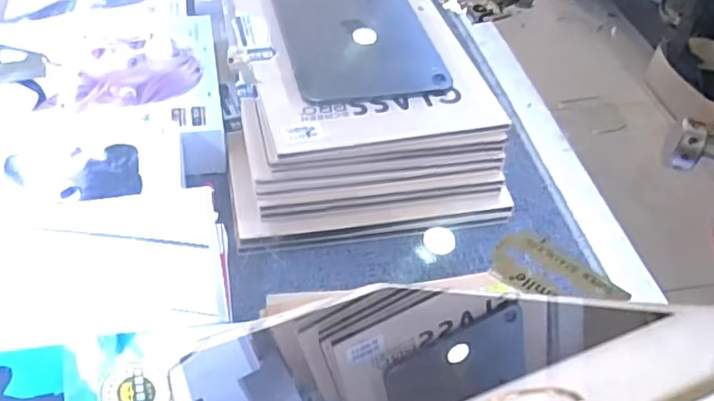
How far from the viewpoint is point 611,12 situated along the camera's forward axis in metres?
2.096

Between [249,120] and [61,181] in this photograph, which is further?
[249,120]

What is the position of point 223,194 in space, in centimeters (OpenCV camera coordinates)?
(-11.9, -0.5, 56.4)

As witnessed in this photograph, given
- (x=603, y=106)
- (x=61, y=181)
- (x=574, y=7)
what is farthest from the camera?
(x=574, y=7)

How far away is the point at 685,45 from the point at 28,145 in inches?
70.61

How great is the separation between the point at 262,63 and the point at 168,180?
0.143m

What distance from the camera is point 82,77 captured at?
0.567m

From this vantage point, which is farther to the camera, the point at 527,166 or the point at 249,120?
the point at 527,166

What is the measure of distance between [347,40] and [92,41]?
0.802 ft

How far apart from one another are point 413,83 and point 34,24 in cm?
37.8

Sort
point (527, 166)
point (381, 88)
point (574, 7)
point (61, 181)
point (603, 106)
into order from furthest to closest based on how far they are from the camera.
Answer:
1. point (574, 7)
2. point (603, 106)
3. point (527, 166)
4. point (381, 88)
5. point (61, 181)

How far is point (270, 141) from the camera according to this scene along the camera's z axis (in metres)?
0.494

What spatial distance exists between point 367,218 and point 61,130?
26.1cm

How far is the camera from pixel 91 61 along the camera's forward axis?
22.82 inches

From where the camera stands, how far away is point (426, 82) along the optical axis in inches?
21.71

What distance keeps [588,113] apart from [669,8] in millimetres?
365

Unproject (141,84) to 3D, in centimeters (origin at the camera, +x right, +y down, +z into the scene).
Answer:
(-19.5, -10.5, 56.7)

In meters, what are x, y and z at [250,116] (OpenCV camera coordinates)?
(-0.092, -0.073, 0.545)

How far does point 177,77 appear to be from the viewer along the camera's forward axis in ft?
1.891

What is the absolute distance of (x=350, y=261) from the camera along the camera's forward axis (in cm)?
52.9

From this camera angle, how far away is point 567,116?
2.060 metres

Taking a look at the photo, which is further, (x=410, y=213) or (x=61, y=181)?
(x=410, y=213)

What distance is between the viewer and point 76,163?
47.9 cm
